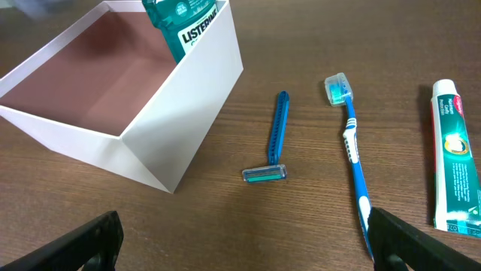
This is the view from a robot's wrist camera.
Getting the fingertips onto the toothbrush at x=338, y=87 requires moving 106mm to the right, 9mm up and 186mm forward.
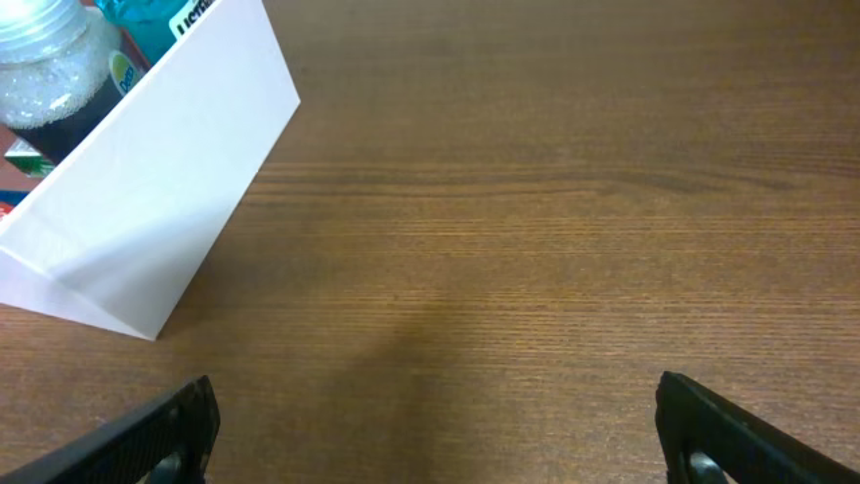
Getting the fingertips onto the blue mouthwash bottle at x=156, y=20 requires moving 127mm to the left, 81mm up and 154mm forward.
